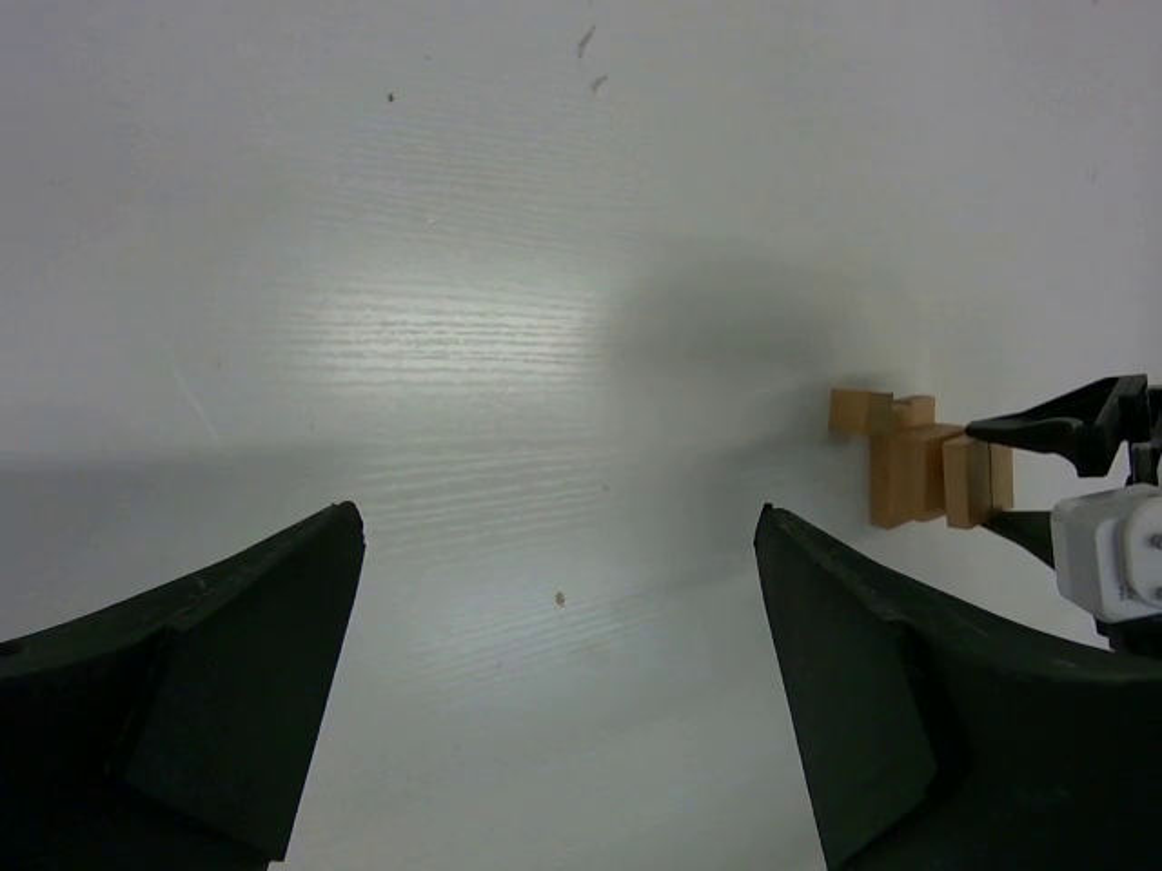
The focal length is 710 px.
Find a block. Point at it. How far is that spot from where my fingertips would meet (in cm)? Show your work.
Where the fingertips would meet: at (555, 525), depth ≈ 14.9 cm
Block: at (861, 412), depth ≈ 39.6 cm
Forward = object depth − fingertip depth = 39.6 − 14.9 = 24.7 cm
Right of the fingertips ≈ 15.9 cm
Down from the fingertips ≈ -3.2 cm
Distance = √(forward² + right² + down²) = √(24.7² + 15.9² + (-3.2)²) = 29.5 cm
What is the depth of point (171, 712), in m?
0.082
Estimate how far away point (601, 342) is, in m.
0.321
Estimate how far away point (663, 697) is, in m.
0.365
